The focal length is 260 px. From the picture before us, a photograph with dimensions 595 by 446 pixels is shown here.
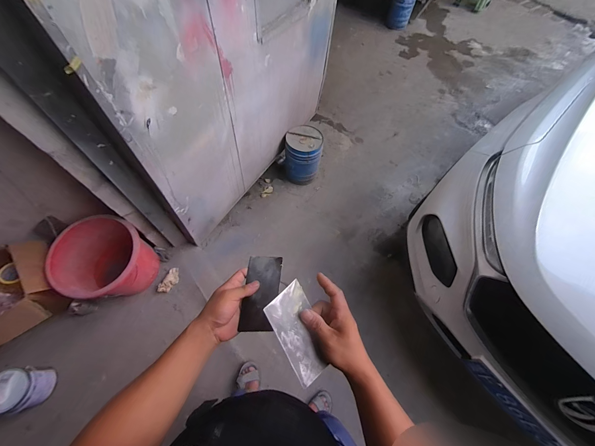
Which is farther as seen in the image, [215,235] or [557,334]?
[215,235]

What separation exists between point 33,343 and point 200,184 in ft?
3.504

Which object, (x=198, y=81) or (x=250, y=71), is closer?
(x=198, y=81)

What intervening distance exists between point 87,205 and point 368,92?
228.2cm

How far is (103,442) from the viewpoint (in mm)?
332

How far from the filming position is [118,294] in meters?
1.129

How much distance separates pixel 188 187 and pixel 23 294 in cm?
75.5

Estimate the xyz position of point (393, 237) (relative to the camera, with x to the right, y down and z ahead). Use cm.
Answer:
(71.5, 11.0, 190.6)

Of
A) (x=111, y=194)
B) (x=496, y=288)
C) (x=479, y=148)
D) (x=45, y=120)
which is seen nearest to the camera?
(x=45, y=120)

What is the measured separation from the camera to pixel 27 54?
609 mm

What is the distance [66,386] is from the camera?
1.188 m

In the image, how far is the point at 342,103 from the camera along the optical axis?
2.549 metres

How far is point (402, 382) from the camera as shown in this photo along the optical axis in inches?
53.45

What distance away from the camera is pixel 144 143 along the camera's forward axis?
83.4cm

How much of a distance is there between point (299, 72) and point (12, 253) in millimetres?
1647

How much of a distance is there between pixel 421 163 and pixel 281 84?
4.689 feet

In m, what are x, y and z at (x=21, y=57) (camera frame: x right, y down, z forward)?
(-0.653, -0.393, 0.607)

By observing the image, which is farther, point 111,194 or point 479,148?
point 479,148

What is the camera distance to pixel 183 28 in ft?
2.558

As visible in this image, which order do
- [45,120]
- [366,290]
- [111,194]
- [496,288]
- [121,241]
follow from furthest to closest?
[366,290] → [121,241] → [111,194] → [496,288] → [45,120]

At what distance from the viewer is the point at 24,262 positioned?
3.582 ft

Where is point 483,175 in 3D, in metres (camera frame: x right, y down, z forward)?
(0.755, -0.191, 1.035)

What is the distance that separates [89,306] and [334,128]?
7.367ft
